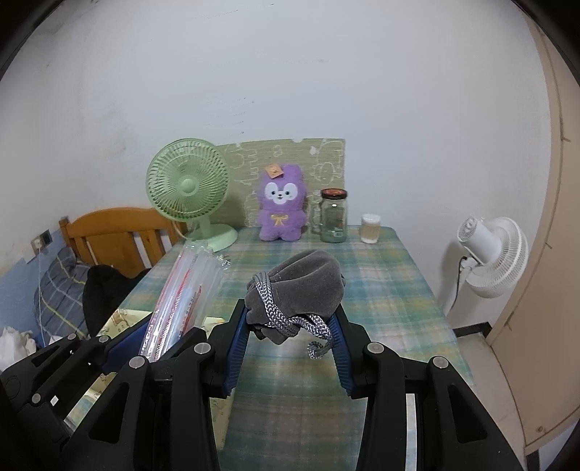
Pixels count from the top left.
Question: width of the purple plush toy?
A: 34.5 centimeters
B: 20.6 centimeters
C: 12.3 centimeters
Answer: C

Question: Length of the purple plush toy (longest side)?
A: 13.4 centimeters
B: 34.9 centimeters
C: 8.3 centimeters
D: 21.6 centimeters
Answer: D

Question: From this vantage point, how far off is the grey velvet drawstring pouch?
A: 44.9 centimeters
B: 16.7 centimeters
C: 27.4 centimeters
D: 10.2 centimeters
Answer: D

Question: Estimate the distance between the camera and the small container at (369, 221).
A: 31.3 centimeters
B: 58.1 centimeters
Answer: B

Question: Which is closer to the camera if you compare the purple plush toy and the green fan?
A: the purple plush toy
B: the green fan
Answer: B

